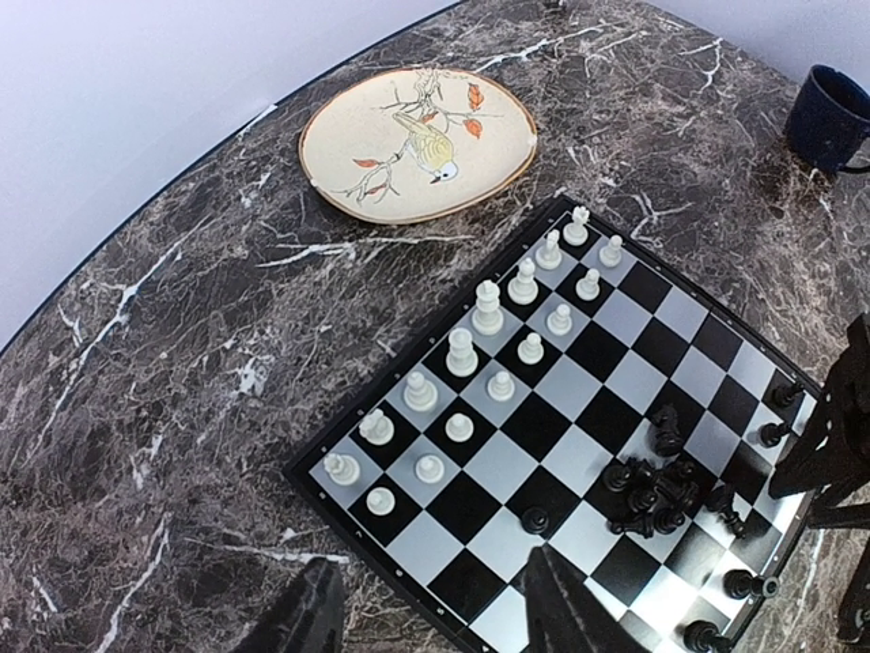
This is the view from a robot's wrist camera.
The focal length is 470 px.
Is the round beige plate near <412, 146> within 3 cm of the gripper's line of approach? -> no
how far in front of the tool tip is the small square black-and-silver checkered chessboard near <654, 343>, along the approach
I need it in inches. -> 7.4
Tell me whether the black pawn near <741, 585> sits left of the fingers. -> no
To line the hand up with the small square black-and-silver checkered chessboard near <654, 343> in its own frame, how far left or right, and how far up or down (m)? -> right: 0.146 / down: 0.035
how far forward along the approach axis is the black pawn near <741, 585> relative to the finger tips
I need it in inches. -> 2.3
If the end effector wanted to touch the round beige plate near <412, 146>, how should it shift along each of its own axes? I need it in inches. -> left: 0.5 / up: 3.0 / forward: 13.7
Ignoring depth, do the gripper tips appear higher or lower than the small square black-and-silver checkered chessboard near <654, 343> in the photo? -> lower
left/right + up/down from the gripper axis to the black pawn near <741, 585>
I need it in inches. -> right: 7.0 / down: 5.0
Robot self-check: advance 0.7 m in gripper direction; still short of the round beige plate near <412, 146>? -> no
